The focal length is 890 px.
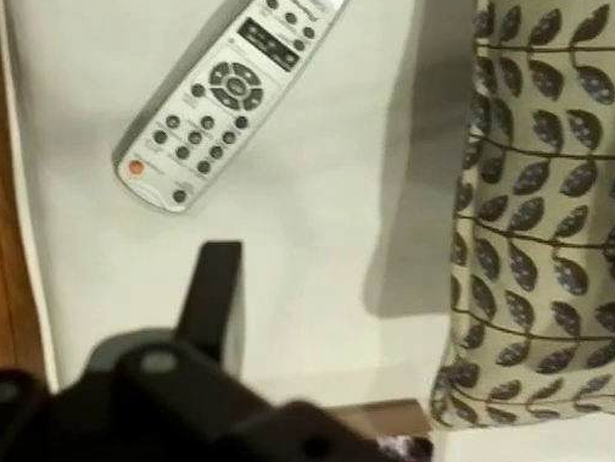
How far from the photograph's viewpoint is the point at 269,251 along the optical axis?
51.4 centimetres

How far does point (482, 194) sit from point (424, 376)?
184mm

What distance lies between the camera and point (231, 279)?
0.141 metres

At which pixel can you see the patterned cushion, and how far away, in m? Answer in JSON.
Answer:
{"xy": [587, 56], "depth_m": 0.371}

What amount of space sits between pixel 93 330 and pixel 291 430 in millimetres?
445

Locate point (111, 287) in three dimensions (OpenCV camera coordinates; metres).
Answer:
(-0.111, 0.032, 0.511)

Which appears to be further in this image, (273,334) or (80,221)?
(273,334)

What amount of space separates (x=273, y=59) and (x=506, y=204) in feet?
0.495

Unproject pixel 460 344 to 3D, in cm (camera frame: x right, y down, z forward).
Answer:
(7.3, 5.3, 42.7)

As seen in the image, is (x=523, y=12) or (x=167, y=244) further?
(x=167, y=244)

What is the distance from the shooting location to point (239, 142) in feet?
1.594

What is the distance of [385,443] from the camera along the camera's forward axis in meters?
0.533

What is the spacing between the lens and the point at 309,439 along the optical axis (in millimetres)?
94

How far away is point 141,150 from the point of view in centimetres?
47.5

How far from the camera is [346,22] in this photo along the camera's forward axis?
0.471 metres

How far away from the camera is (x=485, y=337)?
416 millimetres

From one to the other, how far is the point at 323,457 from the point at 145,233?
0.421 m
